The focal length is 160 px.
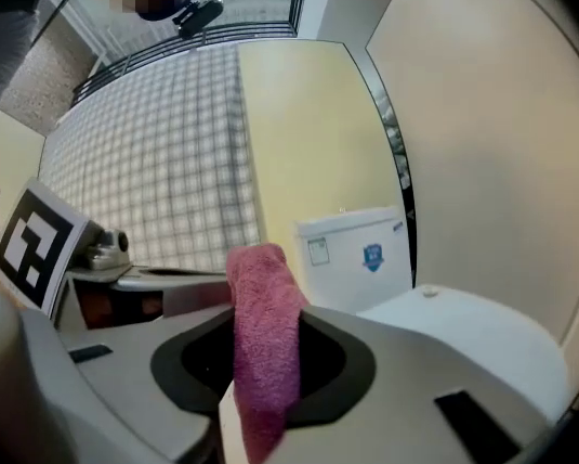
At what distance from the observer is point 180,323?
63mm

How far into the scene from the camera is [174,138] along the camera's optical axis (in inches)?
21.14

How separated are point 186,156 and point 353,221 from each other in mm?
660

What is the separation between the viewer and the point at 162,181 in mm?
536

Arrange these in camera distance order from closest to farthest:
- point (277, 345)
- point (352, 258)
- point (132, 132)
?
point (277, 345) → point (352, 258) → point (132, 132)

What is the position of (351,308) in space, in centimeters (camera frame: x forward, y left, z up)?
(39.8, -16.0, -19.6)

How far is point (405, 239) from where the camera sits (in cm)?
43.6

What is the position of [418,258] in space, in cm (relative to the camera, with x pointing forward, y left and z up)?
(70.6, -63.1, -13.7)

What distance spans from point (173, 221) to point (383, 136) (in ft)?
3.367

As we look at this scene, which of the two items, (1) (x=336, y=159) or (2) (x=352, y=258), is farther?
(1) (x=336, y=159)

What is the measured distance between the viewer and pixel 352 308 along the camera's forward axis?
399 millimetres

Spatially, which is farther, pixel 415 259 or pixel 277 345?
pixel 415 259

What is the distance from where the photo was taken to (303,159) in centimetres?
62.8

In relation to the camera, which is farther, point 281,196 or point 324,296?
point 281,196

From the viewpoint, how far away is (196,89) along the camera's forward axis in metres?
0.540

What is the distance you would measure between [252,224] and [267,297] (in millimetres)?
525

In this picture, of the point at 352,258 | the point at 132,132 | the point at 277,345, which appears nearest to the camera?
the point at 277,345

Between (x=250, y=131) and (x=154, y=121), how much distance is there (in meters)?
0.487

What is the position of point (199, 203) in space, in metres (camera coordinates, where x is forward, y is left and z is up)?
(0.562, 0.343, 0.107)

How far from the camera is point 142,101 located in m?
0.491

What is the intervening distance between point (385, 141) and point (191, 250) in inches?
39.43

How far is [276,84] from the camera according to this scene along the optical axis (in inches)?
23.60

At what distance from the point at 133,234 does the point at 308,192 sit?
0.767 m
